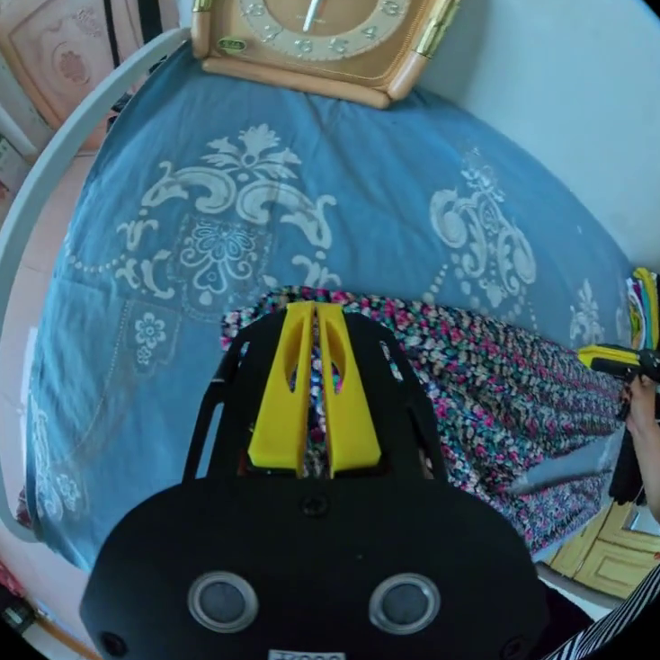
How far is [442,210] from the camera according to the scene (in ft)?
1.50

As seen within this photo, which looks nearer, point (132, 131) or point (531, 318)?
point (132, 131)

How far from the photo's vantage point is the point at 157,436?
0.997 ft

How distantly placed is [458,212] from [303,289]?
0.39m

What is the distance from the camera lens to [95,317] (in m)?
0.29

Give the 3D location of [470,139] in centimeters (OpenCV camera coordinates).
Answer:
(41.1, -53.0, 52.3)

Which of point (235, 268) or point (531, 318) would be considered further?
point (531, 318)

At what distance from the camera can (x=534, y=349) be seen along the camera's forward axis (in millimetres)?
481

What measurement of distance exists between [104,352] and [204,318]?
18.1cm

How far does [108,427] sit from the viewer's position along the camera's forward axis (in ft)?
0.93

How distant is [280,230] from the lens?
37.7 cm

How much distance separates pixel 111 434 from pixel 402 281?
54.6 cm

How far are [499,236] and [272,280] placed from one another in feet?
1.73

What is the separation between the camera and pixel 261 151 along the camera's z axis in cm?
37.9

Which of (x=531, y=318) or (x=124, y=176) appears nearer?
(x=124, y=176)

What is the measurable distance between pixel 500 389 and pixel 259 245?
52.9 centimetres

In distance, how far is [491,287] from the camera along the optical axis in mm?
469

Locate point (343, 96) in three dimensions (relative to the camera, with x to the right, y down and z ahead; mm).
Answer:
(40, -535, 424)

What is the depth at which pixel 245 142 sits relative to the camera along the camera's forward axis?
37.2cm

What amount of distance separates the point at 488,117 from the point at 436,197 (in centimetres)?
53.1

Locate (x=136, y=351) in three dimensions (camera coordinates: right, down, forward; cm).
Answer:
(-29.0, 3.6, 30.8)
